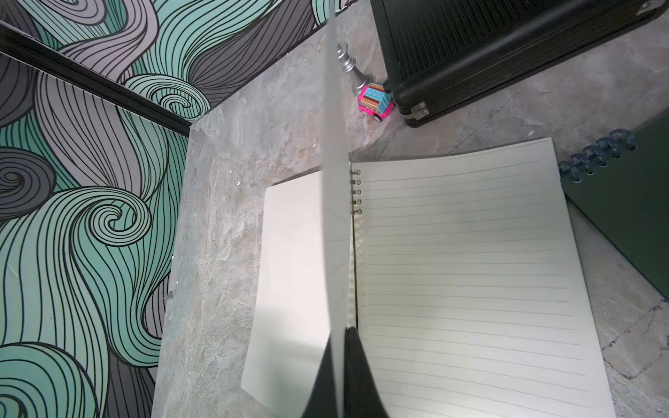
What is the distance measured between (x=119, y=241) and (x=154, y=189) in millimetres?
132

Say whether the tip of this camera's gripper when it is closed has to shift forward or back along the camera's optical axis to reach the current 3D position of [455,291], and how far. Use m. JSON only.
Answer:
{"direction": "forward", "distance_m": 0.123}

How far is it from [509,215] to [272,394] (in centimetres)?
32.1

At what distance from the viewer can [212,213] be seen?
456 mm

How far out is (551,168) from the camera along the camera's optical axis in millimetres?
202

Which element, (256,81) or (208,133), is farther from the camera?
(208,133)

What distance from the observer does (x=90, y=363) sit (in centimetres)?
41.4

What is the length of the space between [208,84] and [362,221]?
1.651ft

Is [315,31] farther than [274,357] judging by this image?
Yes

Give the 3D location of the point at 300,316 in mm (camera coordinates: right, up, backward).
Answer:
(-49, -128, -293)

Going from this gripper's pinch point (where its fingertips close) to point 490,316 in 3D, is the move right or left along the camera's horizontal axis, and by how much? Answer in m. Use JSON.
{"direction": "right", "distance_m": 0.128}

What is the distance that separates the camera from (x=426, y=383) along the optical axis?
21.1cm

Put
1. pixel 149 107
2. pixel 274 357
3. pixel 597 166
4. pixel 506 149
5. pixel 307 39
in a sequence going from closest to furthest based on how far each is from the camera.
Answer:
pixel 597 166
pixel 506 149
pixel 274 357
pixel 307 39
pixel 149 107

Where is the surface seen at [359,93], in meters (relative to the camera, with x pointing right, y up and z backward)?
(0.027, 0.145, -0.321)

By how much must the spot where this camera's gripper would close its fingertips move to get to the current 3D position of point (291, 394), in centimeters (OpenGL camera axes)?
(-5.6, -15.3, -17.8)

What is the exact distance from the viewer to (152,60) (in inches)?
18.95

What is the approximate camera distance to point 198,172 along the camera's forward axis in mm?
525

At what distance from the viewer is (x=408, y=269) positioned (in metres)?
0.243

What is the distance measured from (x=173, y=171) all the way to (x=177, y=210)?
0.096 metres

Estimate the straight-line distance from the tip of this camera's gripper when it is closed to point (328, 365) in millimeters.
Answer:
23

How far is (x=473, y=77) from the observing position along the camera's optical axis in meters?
0.213

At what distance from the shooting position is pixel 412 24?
23.8 cm

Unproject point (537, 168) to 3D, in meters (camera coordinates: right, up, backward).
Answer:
(0.175, 0.031, -0.208)

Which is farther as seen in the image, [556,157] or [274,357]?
[274,357]

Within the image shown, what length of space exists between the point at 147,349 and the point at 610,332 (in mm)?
688

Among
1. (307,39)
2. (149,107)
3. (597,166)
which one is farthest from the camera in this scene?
(149,107)

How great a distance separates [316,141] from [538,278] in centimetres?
29.2
